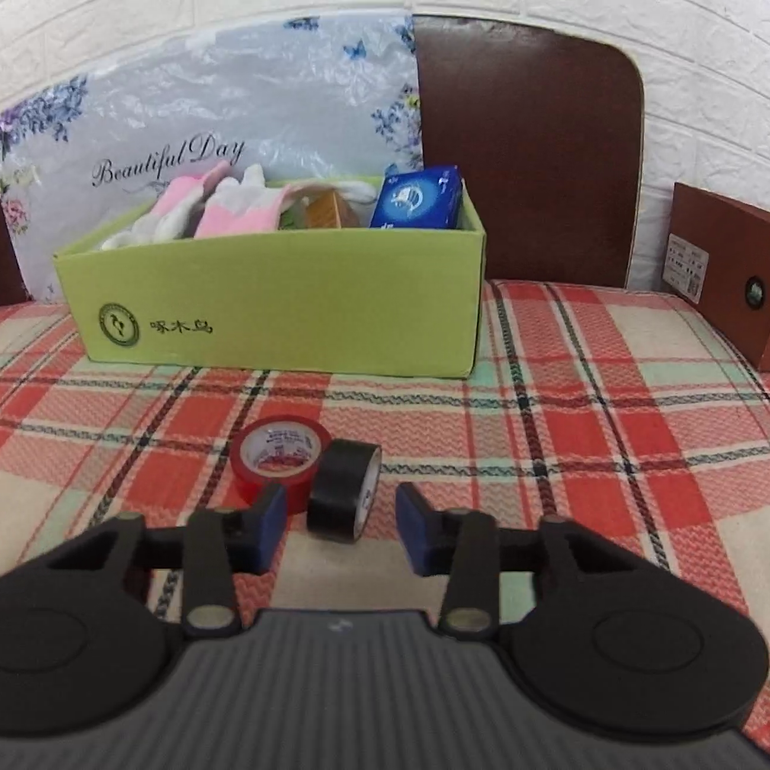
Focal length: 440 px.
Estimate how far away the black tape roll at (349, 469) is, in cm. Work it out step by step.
Actual size ≈ 4.0 cm
Opposite edges: (333, 539), (353, 440)
Size in pixels = √((353 − 333)² + (539 − 440)²) = 101 px
Distance from the camera = focal length × actual size / size in pixels = 440 × 4.0 / 101 = 17.4 cm
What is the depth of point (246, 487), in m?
0.183
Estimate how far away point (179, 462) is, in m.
0.210
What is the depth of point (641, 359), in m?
0.252
